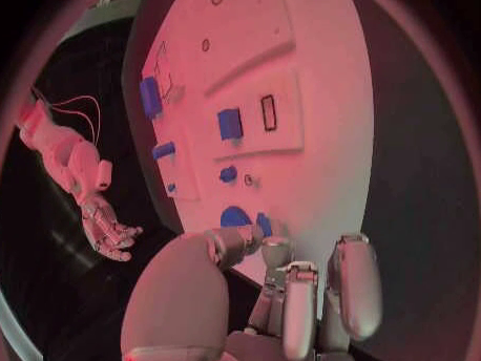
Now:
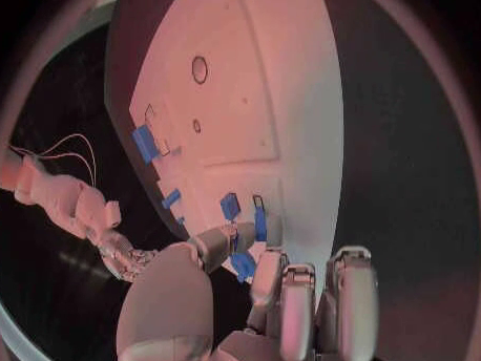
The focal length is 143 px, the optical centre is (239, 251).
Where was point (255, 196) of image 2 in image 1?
[264, 98]
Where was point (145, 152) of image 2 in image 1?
[147, 103]
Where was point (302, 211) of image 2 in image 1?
[328, 110]
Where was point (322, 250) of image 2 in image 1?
[359, 173]
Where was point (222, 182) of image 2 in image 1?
[223, 104]
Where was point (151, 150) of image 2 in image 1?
[153, 99]
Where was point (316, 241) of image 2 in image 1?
[349, 159]
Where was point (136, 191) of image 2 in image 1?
[133, 171]
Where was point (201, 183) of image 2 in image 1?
[199, 121]
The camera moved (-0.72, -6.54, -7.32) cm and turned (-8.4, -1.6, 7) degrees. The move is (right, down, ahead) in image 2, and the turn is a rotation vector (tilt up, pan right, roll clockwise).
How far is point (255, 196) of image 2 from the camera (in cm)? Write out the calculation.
In image 1: (264, 98)
Lens distortion: too large to triangulate
Estimated depth ≈ 14.6 cm
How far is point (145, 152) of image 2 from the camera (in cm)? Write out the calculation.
In image 1: (147, 103)
Lens distortion: too large to triangulate
Estimated depth ≈ 21.5 cm
